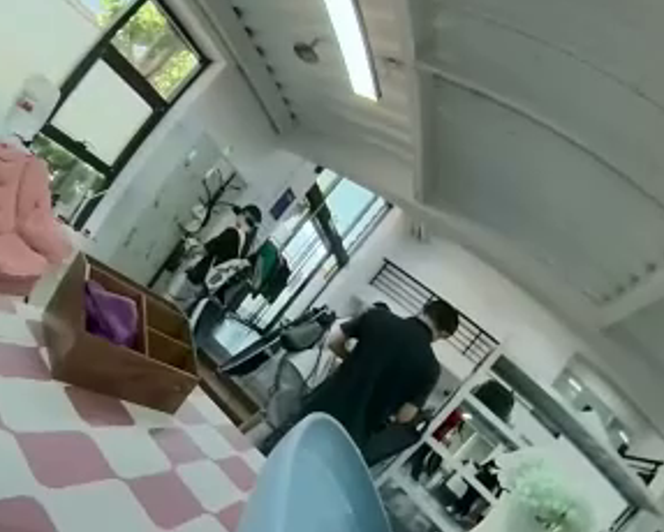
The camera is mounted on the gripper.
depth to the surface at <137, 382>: 0.4 m
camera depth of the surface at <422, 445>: 2.4 m
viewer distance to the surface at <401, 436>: 2.1 m
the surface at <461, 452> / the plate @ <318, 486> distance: 2.8 m
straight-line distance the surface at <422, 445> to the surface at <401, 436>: 0.4 m
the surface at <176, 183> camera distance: 3.0 m
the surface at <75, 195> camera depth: 2.8 m
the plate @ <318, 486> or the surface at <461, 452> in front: the plate @ <318, 486>
